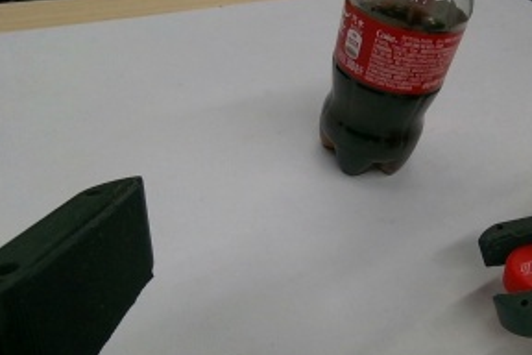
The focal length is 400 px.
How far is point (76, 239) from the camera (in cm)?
6.7
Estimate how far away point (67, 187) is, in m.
0.21
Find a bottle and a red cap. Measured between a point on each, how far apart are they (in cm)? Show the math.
Bottle: pixel (409, 0), depth ≈ 18.3 cm
Red cap: pixel (523, 276), depth ≈ 17.6 cm
Gap across the image ≈ 13.4 cm
Depth gap = 18.3 − 17.6 = 0.7 cm
Total distance = √(gap across the image² + depth gap²) = √(13.4² + 0.7²) = 13.4 cm
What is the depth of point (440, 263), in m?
0.22
